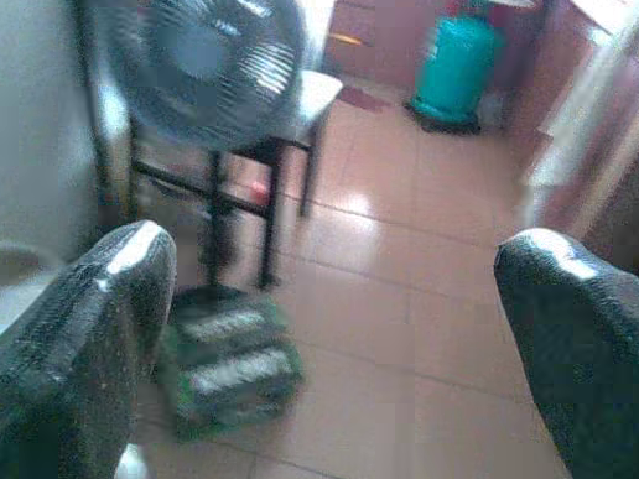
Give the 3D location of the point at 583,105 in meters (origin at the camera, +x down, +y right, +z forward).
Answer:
(-0.319, 0.626, 1.198)

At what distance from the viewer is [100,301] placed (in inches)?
2.65

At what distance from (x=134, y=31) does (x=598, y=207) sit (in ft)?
3.454

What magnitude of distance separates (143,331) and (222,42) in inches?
20.51

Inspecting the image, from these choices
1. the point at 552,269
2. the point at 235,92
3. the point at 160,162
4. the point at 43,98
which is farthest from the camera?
the point at 160,162

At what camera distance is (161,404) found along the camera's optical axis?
915mm

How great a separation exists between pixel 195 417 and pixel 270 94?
21.10 inches

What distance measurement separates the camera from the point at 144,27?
0.535 m

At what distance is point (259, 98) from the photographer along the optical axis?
0.575 meters

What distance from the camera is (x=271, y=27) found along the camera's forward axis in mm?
540

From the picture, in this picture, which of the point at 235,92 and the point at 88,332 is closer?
the point at 88,332

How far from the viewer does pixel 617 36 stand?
3.655 feet

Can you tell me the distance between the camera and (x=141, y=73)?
0.557m

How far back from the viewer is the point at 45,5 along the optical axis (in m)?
0.820

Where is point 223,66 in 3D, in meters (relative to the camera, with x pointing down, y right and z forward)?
(-0.197, -0.109, 0.554)

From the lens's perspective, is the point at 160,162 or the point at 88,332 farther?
the point at 160,162

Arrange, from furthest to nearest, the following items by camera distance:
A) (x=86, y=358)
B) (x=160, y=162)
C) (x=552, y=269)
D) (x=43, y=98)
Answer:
(x=160, y=162), (x=43, y=98), (x=552, y=269), (x=86, y=358)

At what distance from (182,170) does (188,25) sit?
58.0 cm

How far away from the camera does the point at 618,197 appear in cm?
110.8

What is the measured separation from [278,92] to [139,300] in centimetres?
52.6

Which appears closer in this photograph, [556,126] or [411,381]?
[411,381]

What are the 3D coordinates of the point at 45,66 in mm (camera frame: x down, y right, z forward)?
(-307, -486, 847)

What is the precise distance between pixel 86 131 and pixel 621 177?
1.130 meters
